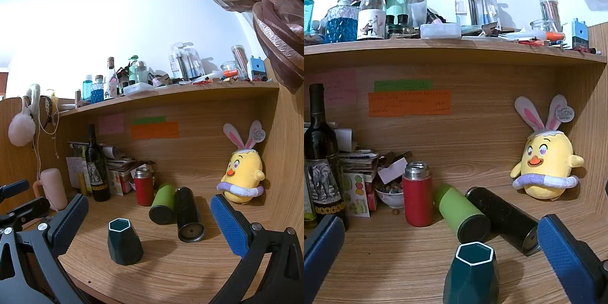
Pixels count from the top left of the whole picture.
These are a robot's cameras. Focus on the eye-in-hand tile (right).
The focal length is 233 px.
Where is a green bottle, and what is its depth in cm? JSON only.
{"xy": [460, 212], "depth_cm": 41.3}
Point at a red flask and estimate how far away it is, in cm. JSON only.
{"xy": [418, 195], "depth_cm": 45.1}
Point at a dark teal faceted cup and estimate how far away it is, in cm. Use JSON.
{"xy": [471, 281], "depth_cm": 22.9}
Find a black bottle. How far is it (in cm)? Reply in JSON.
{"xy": [504, 219], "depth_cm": 39.4}
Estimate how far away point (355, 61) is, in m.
0.448
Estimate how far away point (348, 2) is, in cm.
35.3
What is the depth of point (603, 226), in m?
0.407
